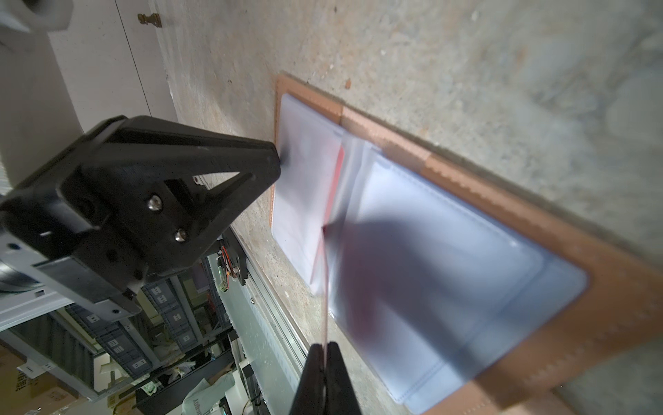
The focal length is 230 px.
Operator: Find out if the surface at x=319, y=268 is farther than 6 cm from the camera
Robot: Yes
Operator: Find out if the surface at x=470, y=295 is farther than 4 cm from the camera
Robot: Yes
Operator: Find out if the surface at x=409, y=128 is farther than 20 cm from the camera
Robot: No
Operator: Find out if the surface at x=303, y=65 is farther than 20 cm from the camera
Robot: No
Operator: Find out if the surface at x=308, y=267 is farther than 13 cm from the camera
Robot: Yes
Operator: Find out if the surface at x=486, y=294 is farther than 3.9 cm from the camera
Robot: Yes
